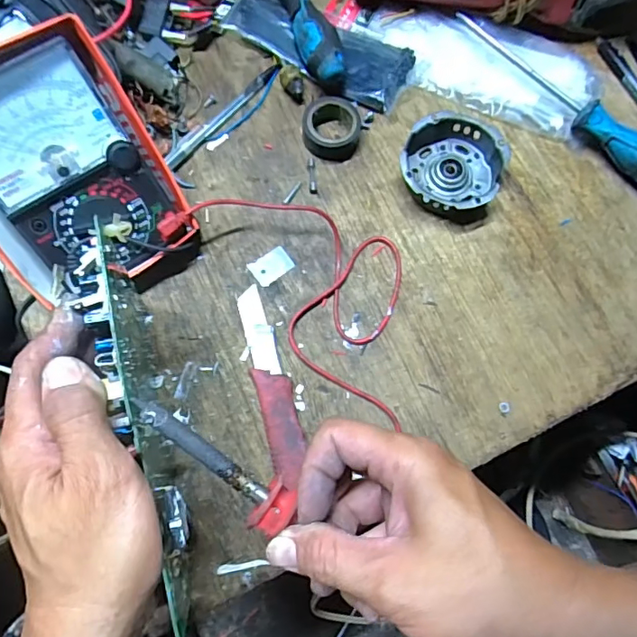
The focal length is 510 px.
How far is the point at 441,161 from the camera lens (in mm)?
436

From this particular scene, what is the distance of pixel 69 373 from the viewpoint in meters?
0.24

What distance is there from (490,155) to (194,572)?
15.60 inches

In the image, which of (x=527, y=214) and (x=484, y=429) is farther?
(x=527, y=214)

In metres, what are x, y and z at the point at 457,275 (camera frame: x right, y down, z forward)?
(0.114, -0.035, 0.418)

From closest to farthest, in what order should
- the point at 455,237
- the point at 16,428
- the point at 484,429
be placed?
the point at 16,428, the point at 484,429, the point at 455,237

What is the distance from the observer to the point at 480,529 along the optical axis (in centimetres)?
20.4

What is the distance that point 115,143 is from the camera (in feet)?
1.15

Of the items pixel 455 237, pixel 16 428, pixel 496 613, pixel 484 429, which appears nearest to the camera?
pixel 496 613

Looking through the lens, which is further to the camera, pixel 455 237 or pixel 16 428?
pixel 455 237

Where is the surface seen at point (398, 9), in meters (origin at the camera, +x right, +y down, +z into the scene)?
(0.074, -0.288, 0.476)

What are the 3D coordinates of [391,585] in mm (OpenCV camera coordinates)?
(29, 107, 205)

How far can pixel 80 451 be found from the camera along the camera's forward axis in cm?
21.5

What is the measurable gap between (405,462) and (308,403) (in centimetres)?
17.3

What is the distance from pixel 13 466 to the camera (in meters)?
0.21

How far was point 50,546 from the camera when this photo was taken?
0.20 metres

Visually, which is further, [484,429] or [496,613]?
[484,429]

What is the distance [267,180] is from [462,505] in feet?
1.04

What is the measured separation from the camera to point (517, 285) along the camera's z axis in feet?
1.37

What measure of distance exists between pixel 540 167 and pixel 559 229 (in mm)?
59

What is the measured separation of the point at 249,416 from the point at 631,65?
0.47m

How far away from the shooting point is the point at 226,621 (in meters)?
0.64

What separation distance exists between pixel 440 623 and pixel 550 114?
419mm
